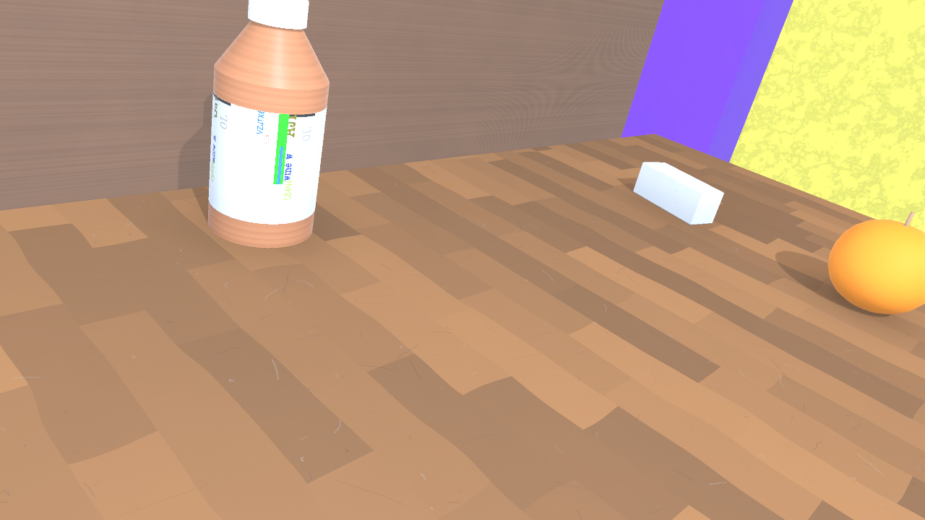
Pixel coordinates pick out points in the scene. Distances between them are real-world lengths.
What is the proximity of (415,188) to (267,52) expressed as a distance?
189mm

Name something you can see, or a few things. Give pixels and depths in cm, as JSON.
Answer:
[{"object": "bottle", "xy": [267, 130], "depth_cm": 34.9}]

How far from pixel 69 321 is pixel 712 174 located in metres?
0.64

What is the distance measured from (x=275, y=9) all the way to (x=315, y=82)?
40mm

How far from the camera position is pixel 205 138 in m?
0.48

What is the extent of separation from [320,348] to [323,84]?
0.14 m

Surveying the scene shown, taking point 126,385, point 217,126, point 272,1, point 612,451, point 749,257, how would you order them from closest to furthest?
point 126,385 → point 612,451 → point 272,1 → point 217,126 → point 749,257

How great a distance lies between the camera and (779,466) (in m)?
0.30

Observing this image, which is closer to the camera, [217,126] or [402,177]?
[217,126]

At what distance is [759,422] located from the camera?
1.067 ft

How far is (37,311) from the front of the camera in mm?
288

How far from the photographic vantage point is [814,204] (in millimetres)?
711

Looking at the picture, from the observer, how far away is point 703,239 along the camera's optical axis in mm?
542

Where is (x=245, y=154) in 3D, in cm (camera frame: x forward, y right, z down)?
(35.5, -11.5, -5.5)

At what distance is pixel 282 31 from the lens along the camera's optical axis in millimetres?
344

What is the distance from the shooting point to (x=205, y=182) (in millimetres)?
493

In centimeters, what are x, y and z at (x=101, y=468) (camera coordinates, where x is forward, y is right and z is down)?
(22.3, -12.0, 6.9)

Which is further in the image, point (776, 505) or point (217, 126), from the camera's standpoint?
point (217, 126)
